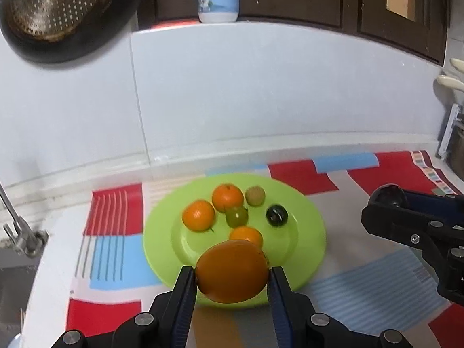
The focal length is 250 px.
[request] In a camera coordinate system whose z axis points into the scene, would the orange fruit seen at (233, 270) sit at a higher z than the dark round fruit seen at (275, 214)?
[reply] no
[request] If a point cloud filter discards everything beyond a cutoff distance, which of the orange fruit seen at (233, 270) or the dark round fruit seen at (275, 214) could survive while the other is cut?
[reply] the orange fruit
